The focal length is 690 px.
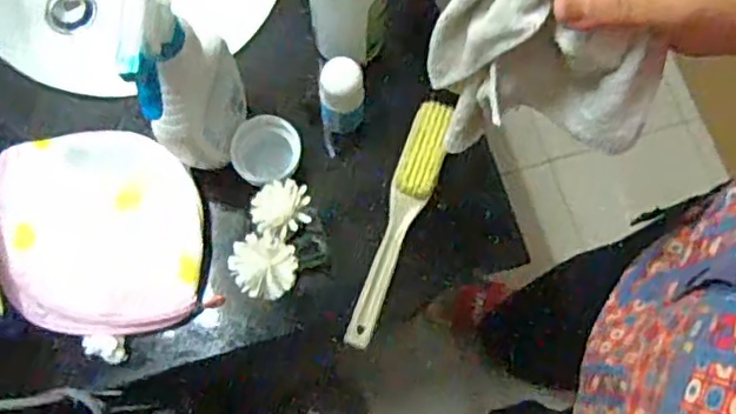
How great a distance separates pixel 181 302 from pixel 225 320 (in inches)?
1.70

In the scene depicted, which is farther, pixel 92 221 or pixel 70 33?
pixel 70 33

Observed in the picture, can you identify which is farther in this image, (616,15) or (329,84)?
(329,84)

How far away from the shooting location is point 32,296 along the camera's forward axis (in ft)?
1.90

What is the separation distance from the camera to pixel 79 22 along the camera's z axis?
2.794 feet

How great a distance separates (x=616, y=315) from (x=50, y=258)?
1.519 feet

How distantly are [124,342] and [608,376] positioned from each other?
38.4 centimetres

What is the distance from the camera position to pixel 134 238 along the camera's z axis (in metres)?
0.61

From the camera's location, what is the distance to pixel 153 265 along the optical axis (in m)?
0.60

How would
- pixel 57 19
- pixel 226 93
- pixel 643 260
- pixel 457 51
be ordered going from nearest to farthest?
pixel 457 51 < pixel 643 260 < pixel 226 93 < pixel 57 19

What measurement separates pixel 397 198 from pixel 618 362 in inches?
9.55

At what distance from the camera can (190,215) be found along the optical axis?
1.972 feet

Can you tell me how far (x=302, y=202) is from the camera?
53.6 centimetres

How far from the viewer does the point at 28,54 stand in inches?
32.43

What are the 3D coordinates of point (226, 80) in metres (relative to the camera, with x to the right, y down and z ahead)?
(-0.121, -0.108, 0.588)

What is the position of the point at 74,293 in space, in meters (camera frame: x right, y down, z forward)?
(-0.251, 0.074, 0.586)

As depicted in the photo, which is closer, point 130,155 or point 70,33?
point 130,155

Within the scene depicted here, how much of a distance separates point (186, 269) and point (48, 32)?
0.43 metres

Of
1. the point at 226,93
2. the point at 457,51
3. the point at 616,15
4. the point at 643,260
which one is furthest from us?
the point at 226,93

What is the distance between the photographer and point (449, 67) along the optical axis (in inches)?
15.56

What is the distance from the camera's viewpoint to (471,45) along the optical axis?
35.4 centimetres

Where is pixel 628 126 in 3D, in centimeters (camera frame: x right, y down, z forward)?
(13.9, -4.3, 37.4)

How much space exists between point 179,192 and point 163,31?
0.22 meters
